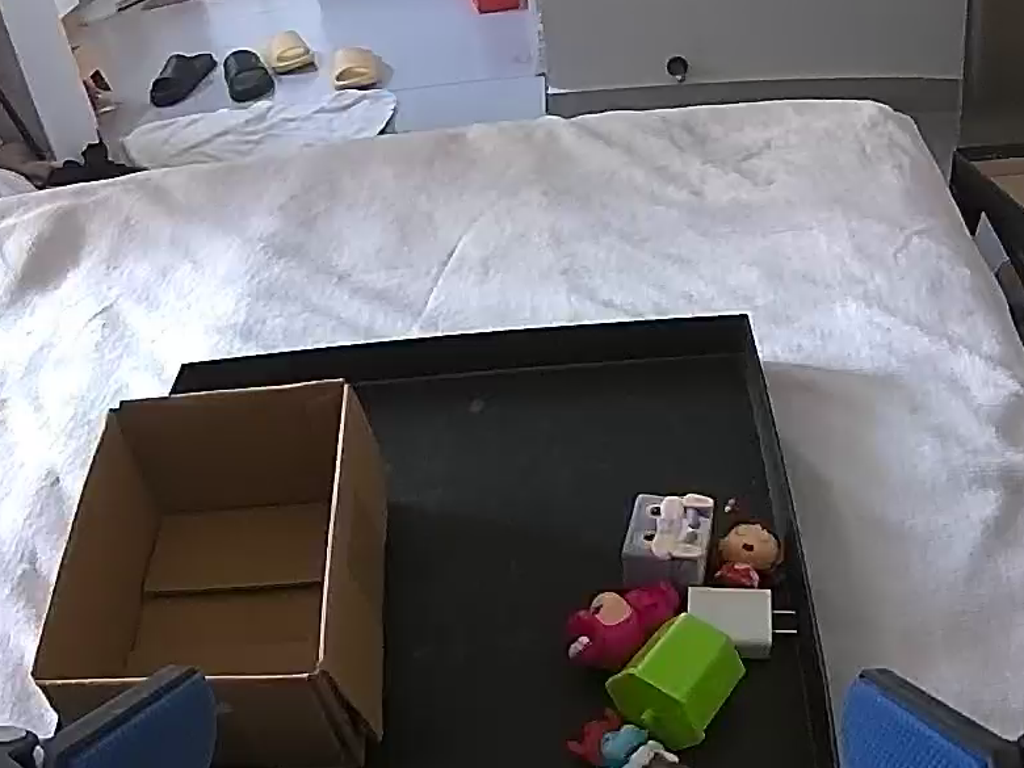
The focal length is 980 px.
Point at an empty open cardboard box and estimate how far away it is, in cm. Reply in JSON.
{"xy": [223, 570], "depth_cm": 56.1}
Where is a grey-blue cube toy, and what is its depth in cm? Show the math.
Position in the image: (664, 542)
Edge pixels: (625, 536), (710, 542)
Size in the image = √((710 − 625)² + (542 − 536)²) = 85 px
Real size ≈ 4.6 cm
Depth = focal length × real size / size in the image = 980 × 4.6 / 85 = 53.0 cm
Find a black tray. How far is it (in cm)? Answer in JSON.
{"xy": [575, 414], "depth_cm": 63.8}
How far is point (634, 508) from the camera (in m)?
0.581
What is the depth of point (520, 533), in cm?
57.7
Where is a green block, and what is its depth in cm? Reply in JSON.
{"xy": [675, 676], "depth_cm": 44.9}
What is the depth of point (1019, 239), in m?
0.749
